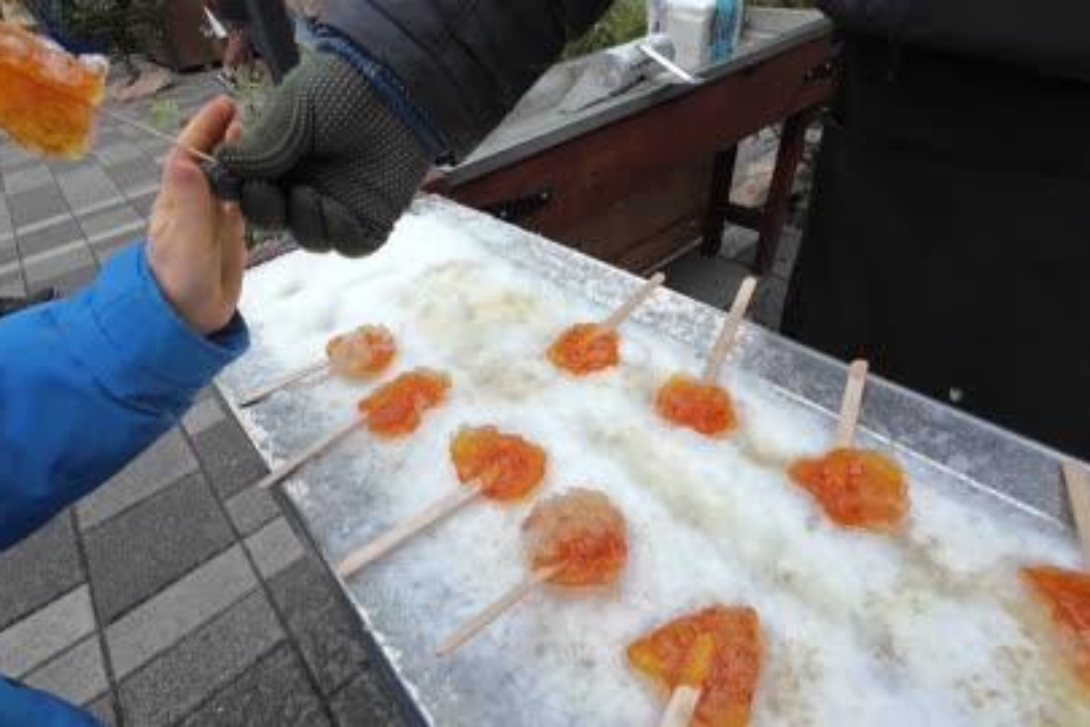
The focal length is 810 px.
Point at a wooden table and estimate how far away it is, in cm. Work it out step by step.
Position in the image: (660, 154)
Endpoints: (450, 197), (832, 90)
Span in pixels = sqrt((832 - 450)^2 + (197 - 90)^2) = 397 px
True span: about 53.3 cm
Depth = focal length * true span / span in pixels = 810 * 53.3 / 397 = 108.7 cm
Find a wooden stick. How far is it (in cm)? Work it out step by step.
Position in the image: (410, 529)
Endpoints: (340, 572), (480, 483)
Span in pixels = sqrt((480 - 340)^2 + (572 - 483)^2) = 166 px
True span: about 9.3 cm
Depth = focal length * true span / span in pixels = 810 * 9.3 / 166 = 45.4 cm
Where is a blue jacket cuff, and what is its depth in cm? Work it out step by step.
Position in the image: (149, 335)
Endpoints: (84, 289), (211, 378)
Span in pixels = sqrt((211 - 84)^2 + (378 - 289)^2) = 155 px
True span: about 8.6 cm
Depth = focal length * true span / span in pixels = 810 * 8.6 / 155 = 44.9 cm
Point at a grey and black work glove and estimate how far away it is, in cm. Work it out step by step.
Position in the image: (327, 160)
Endpoints: (273, 92), (386, 238)
Span in pixels = sqrt((386 - 273)^2 + (238 - 92)^2) = 185 px
True span: about 11.4 cm
Depth = focal length * true span / span in pixels = 810 * 11.4 / 185 = 49.9 cm
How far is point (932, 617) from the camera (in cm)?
40.2
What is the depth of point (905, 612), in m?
0.406
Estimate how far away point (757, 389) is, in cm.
52.8
